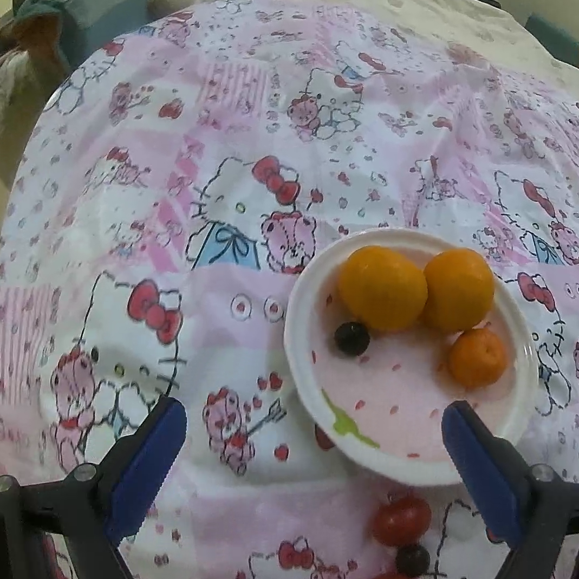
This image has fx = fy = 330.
For the smaller orange at pixel 477,363 to get to the pink plate at pixel 378,404, it must be dragged across the image to the left.
Horizontally in the image, the large orange at pixel 381,287 is, relative to the smaller orange at pixel 477,363, to the left.
Toward the large orange at pixel 381,287, the pink plate at pixel 378,404 must move in the image in this vertical direction: up.
